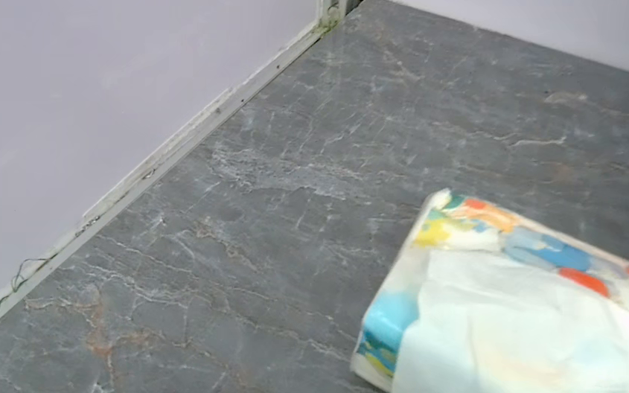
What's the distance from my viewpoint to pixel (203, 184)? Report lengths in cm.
32.7 cm

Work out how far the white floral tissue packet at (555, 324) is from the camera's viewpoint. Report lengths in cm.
19.0 cm

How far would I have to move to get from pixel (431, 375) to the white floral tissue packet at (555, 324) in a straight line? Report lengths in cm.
4.8 cm

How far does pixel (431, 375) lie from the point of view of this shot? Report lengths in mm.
191 mm

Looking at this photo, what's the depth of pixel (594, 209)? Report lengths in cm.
33.2 cm

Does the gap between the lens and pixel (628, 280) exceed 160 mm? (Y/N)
Y

